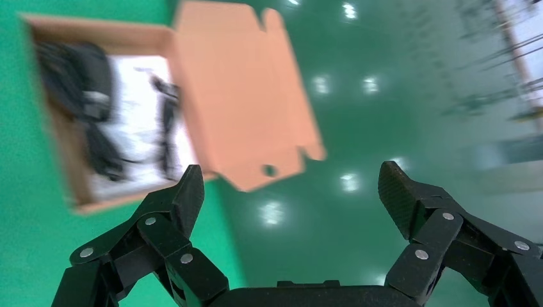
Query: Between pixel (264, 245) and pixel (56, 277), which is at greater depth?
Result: pixel (264, 245)
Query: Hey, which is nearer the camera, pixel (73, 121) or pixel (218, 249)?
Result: pixel (73, 121)
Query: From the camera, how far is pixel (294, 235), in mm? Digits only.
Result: 451
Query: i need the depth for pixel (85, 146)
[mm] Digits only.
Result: 317
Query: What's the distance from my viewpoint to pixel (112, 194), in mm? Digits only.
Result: 321
